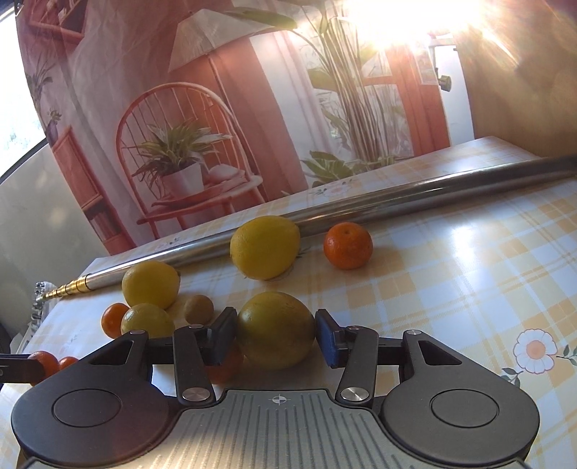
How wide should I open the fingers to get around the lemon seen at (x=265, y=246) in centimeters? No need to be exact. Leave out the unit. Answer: 6
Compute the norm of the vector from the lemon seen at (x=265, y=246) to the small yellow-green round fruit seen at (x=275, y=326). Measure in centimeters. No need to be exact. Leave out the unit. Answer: 10
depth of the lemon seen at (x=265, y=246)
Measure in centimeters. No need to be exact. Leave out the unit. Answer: 22
